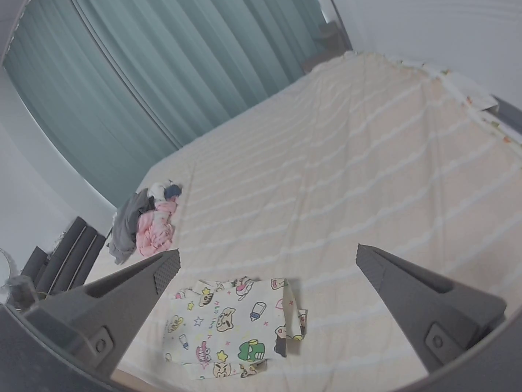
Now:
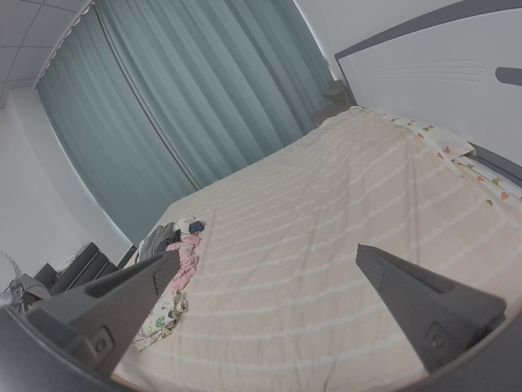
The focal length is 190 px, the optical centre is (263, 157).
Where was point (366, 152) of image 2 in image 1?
[369, 97]
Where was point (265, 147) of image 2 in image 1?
[249, 99]
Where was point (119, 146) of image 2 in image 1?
[93, 111]
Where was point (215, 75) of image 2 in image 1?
[189, 20]
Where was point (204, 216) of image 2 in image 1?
[182, 178]
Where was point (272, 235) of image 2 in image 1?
[254, 199]
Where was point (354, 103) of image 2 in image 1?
[349, 47]
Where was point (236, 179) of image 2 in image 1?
[217, 135]
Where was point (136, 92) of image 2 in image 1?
[104, 50]
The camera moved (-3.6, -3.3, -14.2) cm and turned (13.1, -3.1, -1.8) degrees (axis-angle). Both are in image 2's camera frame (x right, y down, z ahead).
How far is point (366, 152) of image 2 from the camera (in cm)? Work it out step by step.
Same point in image 1: (369, 97)
Lens distortion: too large to triangulate
Estimated depth ≈ 64.3 cm
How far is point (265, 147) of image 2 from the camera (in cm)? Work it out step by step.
Same point in image 1: (249, 99)
Lens distortion: small
With the camera's turn undone = (249, 99) rotated by (-13.1, 3.1, 1.8) degrees = (261, 144)
Parallax in x = 261 - 265 = -4 px, too small to triangulate
Estimated depth ≈ 183.2 cm
